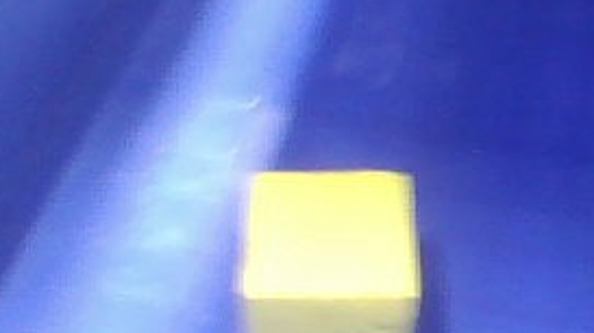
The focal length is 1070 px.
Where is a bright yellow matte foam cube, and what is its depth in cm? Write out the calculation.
Pixel: (331, 273)
Endpoints: (240, 281), (418, 281)
Size in pixels = 418 - 240 = 178 px
Real size ≈ 5.9 cm
Depth = focal length * real size / size in pixels = 1070 * 5.9 / 178 = 35.5 cm
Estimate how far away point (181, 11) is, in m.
0.559
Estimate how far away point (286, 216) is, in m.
0.372
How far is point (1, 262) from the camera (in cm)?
43.2
